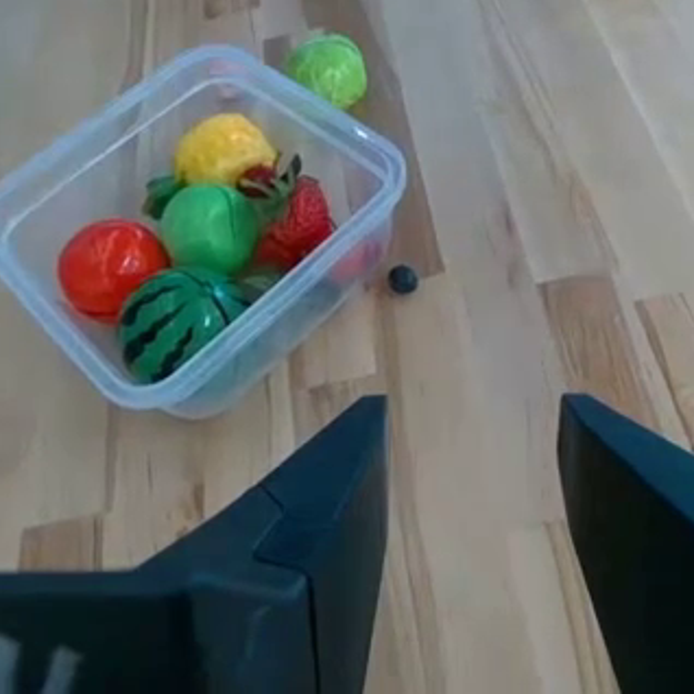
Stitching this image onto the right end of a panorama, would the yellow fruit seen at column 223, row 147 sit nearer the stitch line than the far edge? yes
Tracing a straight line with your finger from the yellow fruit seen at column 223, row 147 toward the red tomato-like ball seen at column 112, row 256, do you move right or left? left
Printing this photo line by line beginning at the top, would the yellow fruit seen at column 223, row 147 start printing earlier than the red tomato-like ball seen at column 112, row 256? yes
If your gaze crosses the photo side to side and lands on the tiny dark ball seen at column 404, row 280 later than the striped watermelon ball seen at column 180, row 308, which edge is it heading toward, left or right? right
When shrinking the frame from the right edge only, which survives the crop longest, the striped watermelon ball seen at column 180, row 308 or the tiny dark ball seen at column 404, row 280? the striped watermelon ball
